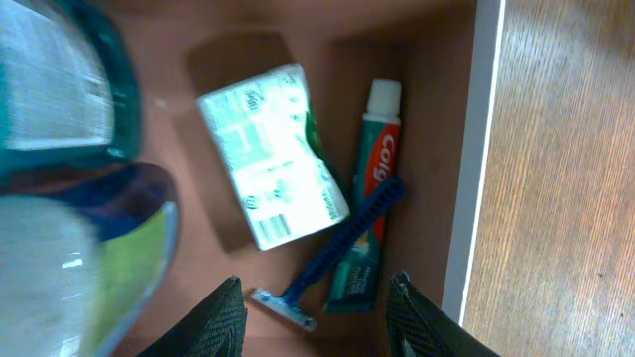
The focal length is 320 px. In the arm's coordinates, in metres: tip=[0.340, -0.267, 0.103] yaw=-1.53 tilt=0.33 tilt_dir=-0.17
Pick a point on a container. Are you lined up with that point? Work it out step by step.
Container: at (203, 44)
Where the gripper would land: (307, 224)
Error right in the picture ≈ -0.057 m
Error up in the picture ≈ 0.096 m
Picture right, in the arm's axes = (cos(yaw), sin(yaw)) = (cos(-1.53), sin(-1.53)) = (0.041, -0.999)
Picture up, in the arm's axes = (-sin(yaw), cos(yaw)) = (0.999, 0.041)
Move = error right × picture right + error up × picture up = -0.057 × (0.041, -0.999) + 0.096 × (0.999, 0.041) = (0.094, 0.061) m
Target = tip + move = (0.340, -0.267) + (0.094, 0.061) = (0.434, -0.206) m
Length of the move = √(0.094² + 0.061²) = 0.112 m
Lined up (within 0.02 m)? 0.112 ≥ 0.02, so no
